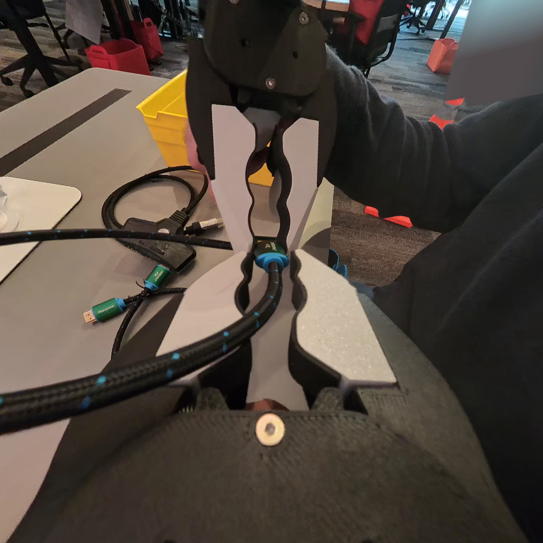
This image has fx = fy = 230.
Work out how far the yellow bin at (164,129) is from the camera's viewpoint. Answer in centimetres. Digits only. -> 37.1
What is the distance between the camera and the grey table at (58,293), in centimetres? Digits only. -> 28.4
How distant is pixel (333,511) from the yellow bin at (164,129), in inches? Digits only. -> 18.4
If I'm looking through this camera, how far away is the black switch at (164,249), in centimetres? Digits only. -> 29.9
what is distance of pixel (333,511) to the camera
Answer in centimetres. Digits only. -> 3.9
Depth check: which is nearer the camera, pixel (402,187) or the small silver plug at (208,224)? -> pixel (402,187)
